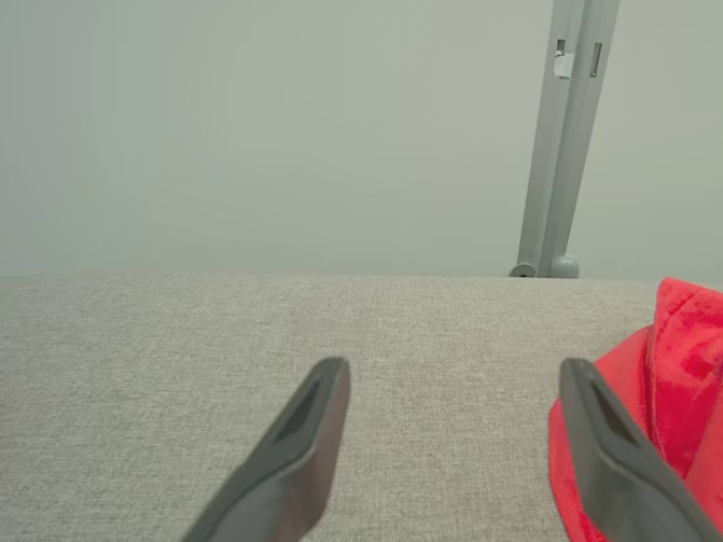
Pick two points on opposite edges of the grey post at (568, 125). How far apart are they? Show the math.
Actual span ≈ 7.0 cm
Endpoints: (536, 121), (592, 129)
Apparent span = √((592 − 536)² + (129 − 121)²) = 57 px
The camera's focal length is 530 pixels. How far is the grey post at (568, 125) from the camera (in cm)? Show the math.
Depth = focal length × actual span ÷ apparent span = 530 × 7.0 ÷ 57 = 65.1 cm
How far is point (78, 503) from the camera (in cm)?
19.8
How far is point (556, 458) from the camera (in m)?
0.225
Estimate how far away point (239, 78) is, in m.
0.561
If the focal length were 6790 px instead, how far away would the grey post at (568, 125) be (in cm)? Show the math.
Depth = focal length × actual span ÷ apparent span = 6790 × 7.0 ÷ 57 = 833.9 cm
